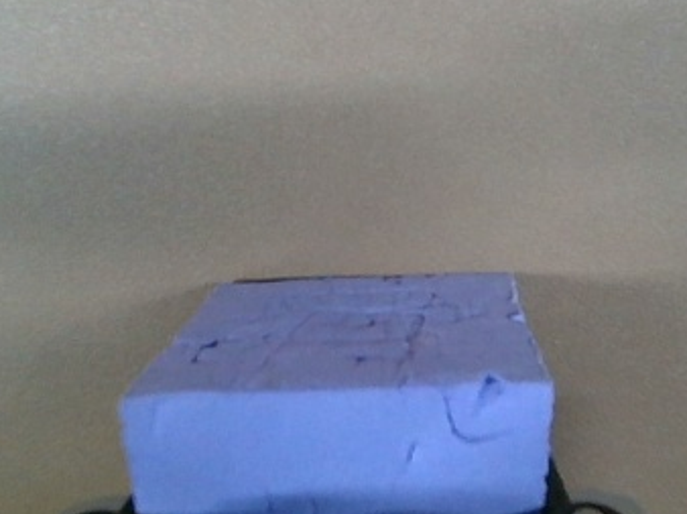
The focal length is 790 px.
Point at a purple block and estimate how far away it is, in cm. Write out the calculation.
Position in the image: (338, 435)
Edge pixels: (129, 457), (547, 457)
Span in the image = 547 - 129 = 418 px
Actual span ≈ 5.9 cm
Distance = focal length · actual span / span in the image = 790 · 5.9 / 418 = 11.2 cm
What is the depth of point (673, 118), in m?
0.159
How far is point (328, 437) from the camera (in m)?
0.108
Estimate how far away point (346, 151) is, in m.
0.162
